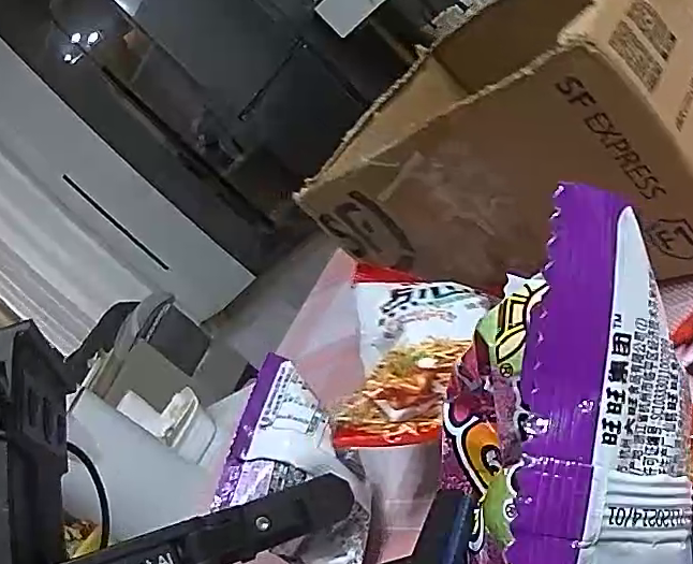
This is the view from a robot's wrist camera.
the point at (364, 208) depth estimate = 1.0 ft
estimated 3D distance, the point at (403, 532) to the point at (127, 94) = 9.4 ft
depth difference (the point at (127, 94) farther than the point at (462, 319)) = 8.2 ft
